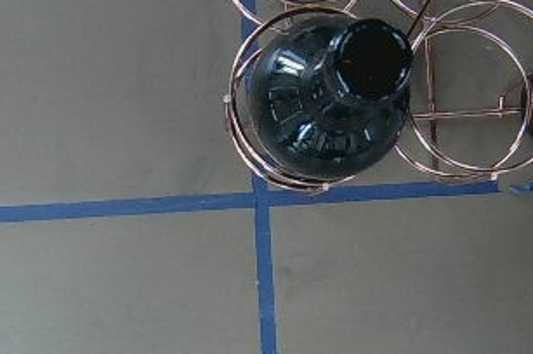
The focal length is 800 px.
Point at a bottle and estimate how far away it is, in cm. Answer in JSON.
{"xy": [330, 80], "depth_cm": 26.1}
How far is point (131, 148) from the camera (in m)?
0.506
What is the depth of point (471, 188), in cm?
52.3
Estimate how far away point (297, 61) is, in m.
0.342
